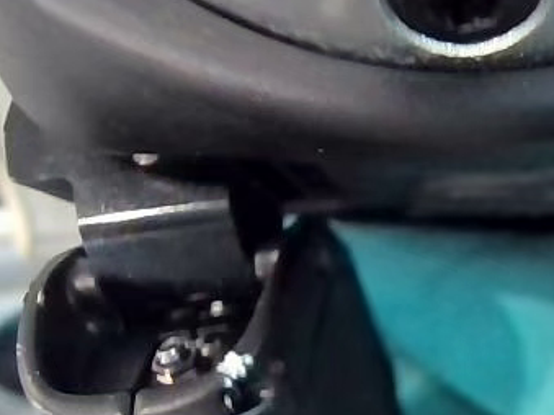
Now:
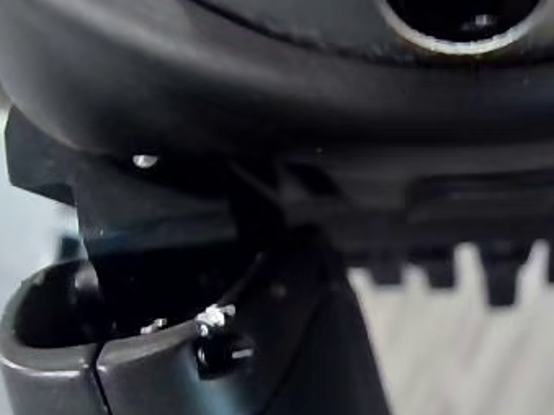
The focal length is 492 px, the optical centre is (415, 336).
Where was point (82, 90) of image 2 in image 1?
on the gripper
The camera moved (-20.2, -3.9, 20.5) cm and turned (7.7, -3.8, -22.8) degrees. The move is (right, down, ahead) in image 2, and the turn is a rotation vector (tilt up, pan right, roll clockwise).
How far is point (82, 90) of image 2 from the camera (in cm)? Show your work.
In image 1: it moves with the camera, so can't triangulate
Depth by eye ≈ 4.9 cm
